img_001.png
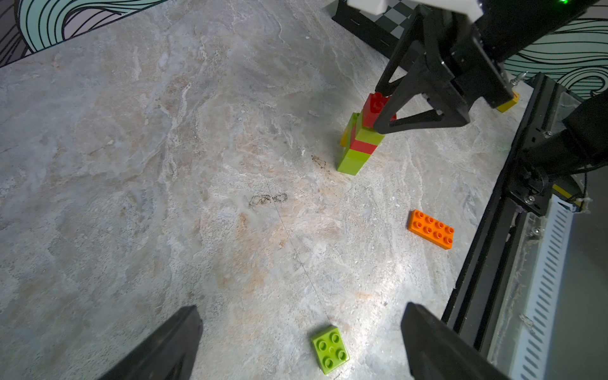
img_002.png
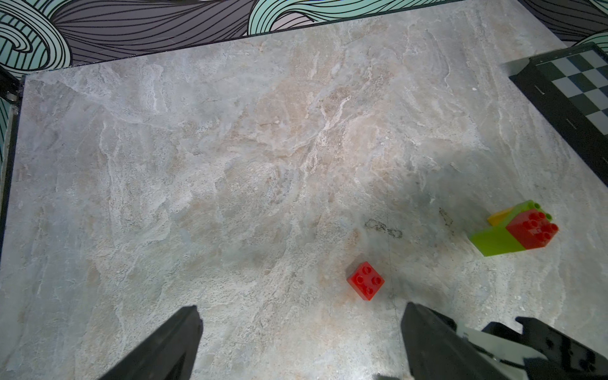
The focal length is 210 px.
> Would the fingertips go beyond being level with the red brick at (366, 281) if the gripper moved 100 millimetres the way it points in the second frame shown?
no
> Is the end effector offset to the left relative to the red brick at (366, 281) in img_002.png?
yes
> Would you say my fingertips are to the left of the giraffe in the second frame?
yes
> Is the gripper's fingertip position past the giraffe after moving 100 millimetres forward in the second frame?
no
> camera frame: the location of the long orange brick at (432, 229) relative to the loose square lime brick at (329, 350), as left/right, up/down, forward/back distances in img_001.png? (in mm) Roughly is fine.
right by 162 millimetres, up by 117 millimetres, forward by 73 millimetres
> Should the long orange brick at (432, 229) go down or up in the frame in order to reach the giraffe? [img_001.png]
up
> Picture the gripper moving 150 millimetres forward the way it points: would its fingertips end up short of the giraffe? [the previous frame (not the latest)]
yes
